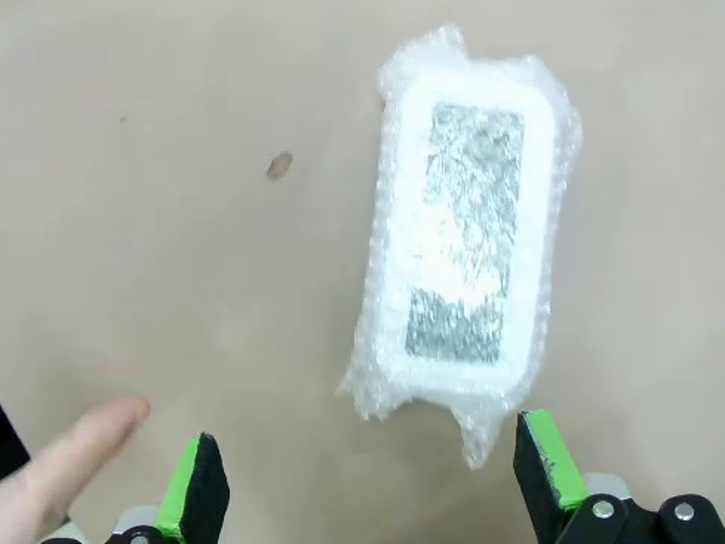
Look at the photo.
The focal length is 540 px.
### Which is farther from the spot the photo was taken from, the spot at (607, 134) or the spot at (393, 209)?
the spot at (607, 134)

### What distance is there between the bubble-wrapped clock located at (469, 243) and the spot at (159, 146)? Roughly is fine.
approximately 178 mm

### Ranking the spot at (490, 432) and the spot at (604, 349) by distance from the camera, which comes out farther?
the spot at (604, 349)

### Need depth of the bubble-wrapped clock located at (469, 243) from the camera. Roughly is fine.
approximately 223 mm

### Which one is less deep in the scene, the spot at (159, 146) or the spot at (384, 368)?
the spot at (384, 368)

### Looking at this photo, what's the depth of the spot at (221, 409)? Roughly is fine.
approximately 284 mm

